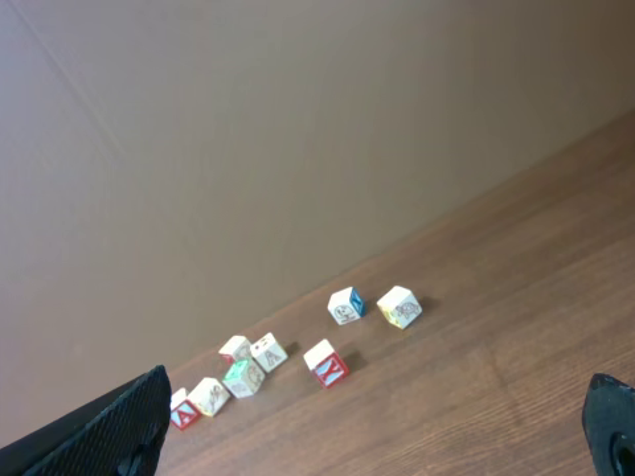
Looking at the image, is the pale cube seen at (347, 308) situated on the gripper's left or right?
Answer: Left.
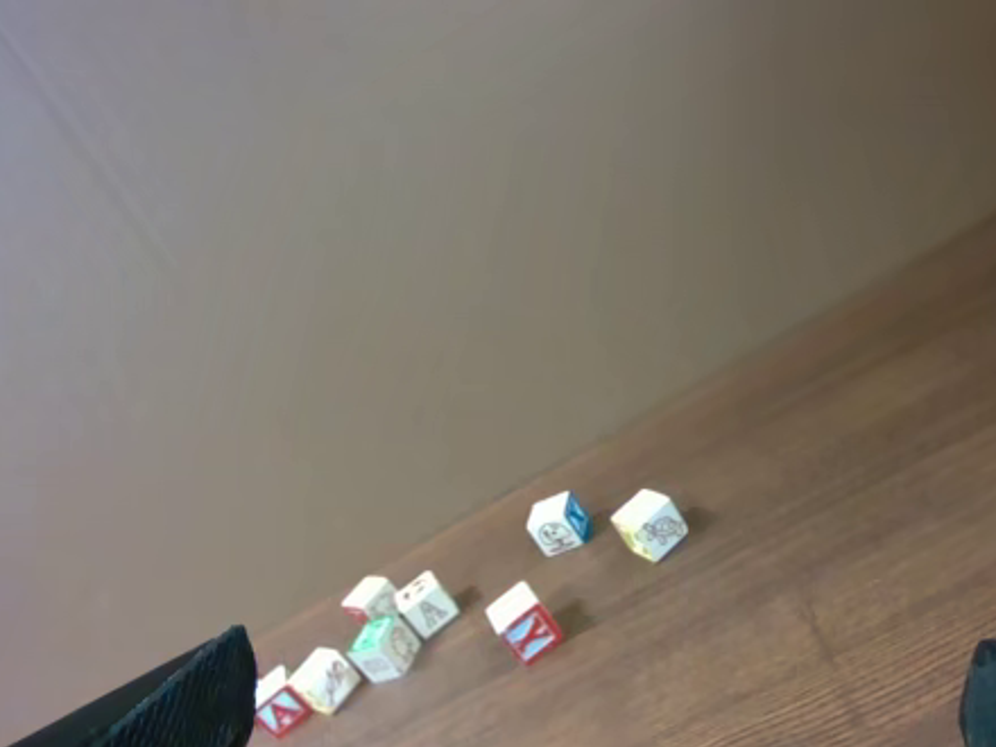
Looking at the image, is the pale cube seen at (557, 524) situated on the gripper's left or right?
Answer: Left.
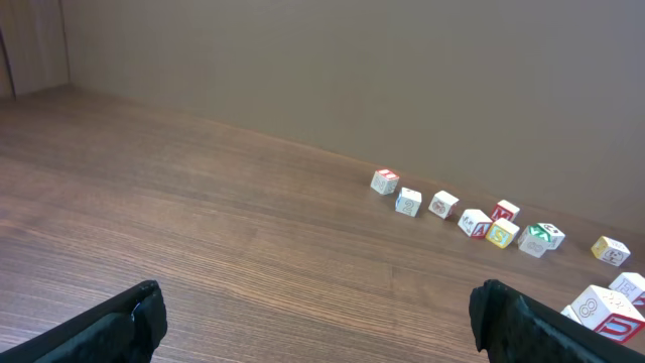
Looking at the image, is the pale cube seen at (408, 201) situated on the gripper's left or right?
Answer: Right.
